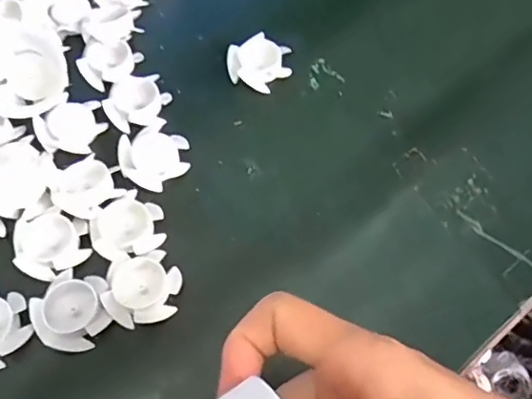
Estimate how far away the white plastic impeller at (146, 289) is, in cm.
28.8
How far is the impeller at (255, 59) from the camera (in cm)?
36.1
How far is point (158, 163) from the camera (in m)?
0.322
